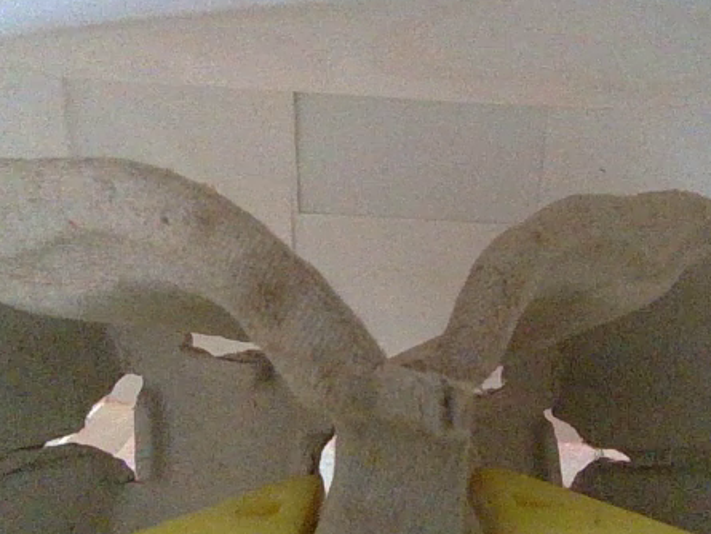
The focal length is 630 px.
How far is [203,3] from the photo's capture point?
0.576ft

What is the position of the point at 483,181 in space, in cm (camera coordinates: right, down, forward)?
(3.7, -2.5, 17.8)

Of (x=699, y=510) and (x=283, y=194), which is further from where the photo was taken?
(x=283, y=194)

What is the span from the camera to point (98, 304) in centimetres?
8.6

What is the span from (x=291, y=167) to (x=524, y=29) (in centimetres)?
7.6

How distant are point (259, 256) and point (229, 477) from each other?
6.4cm

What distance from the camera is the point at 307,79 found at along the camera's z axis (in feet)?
0.59

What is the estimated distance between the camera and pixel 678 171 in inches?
6.57

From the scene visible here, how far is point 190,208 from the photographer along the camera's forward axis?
66 millimetres

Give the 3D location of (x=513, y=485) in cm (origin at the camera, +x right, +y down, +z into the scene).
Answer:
(2.1, 2.9, 8.3)

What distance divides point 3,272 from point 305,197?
115 millimetres

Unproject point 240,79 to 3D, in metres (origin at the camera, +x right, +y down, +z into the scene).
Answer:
(-0.033, -0.054, 0.182)

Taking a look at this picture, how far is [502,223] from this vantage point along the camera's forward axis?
0.593 ft

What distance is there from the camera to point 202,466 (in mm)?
117

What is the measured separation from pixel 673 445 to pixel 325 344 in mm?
85

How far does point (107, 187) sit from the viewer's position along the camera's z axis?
67 mm

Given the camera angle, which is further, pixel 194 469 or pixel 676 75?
pixel 676 75

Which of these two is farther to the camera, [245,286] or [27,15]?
[27,15]

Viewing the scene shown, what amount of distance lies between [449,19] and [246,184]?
2.95 inches

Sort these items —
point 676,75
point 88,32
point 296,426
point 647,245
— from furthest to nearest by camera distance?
point 88,32
point 676,75
point 296,426
point 647,245

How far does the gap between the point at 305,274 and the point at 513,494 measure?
4.1 centimetres

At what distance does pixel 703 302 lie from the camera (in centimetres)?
10.6

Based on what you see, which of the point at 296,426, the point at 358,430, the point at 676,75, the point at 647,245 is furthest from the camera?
the point at 676,75
